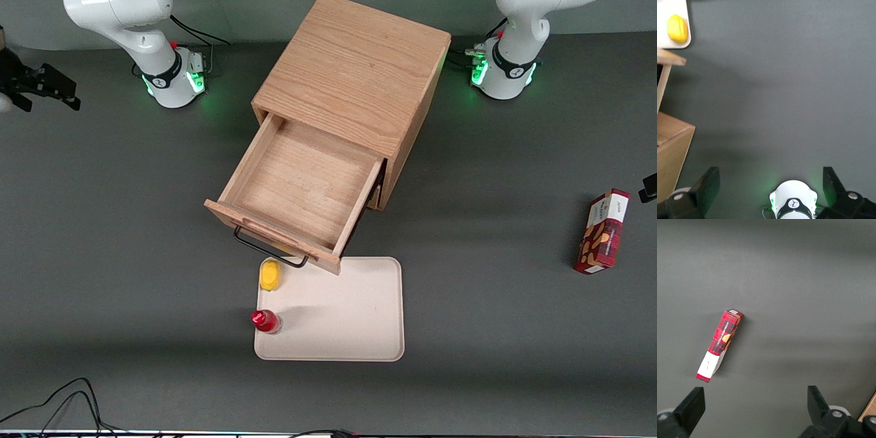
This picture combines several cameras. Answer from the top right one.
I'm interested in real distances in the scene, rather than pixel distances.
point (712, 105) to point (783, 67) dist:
11 inches.
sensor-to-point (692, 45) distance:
24 inches.
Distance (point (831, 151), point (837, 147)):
1 inch.
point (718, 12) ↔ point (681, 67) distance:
9 inches.
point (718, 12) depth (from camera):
22 inches.
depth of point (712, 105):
25 inches.
